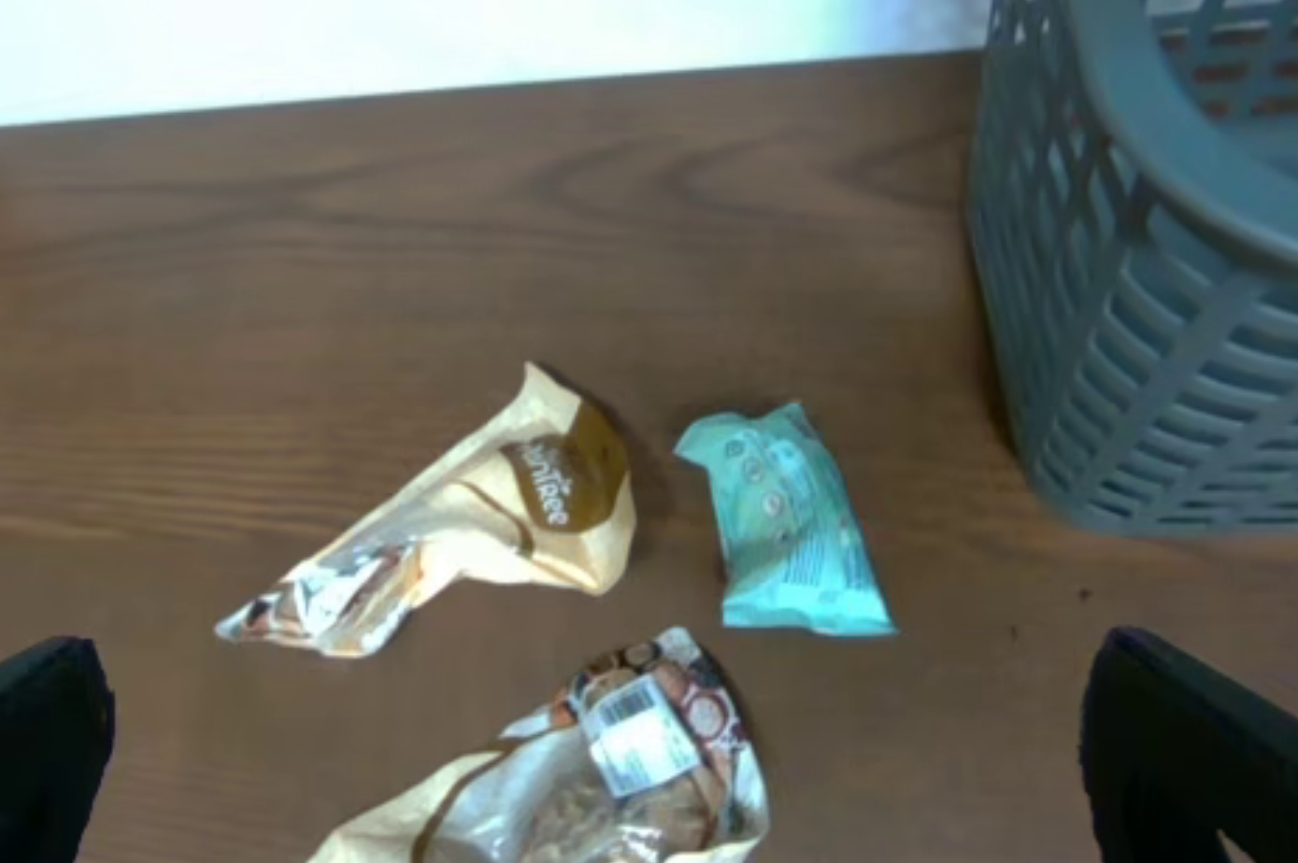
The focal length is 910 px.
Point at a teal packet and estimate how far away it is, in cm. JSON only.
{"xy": [786, 525], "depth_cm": 43.1}
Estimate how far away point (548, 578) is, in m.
0.428
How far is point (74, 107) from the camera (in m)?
0.728
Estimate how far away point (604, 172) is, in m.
0.603
